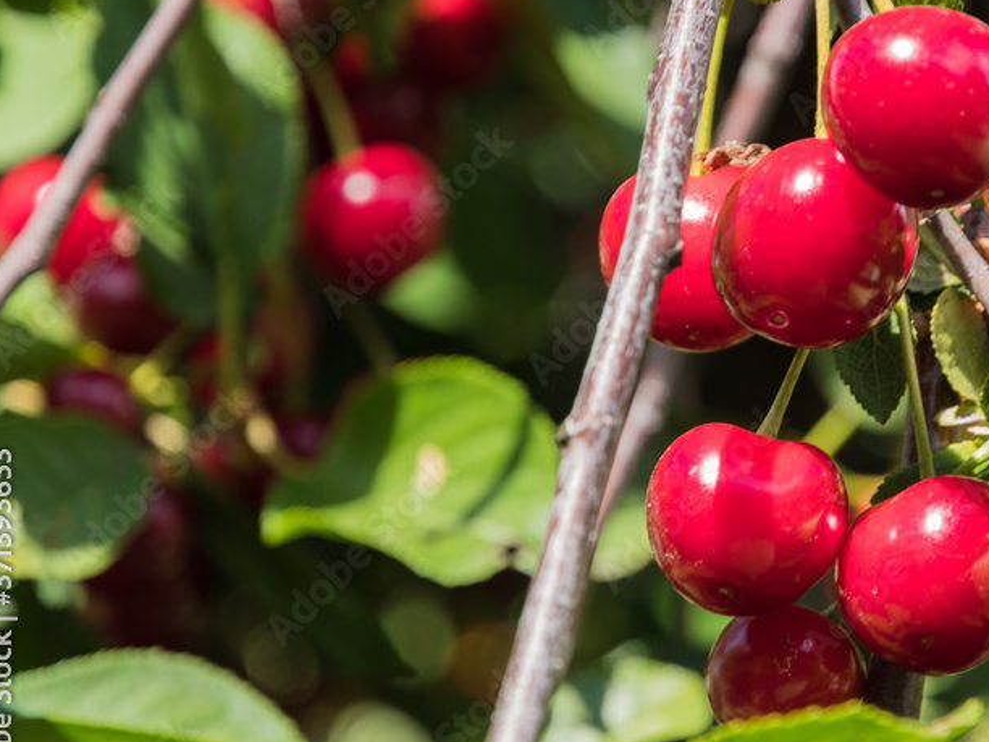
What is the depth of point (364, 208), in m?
0.805
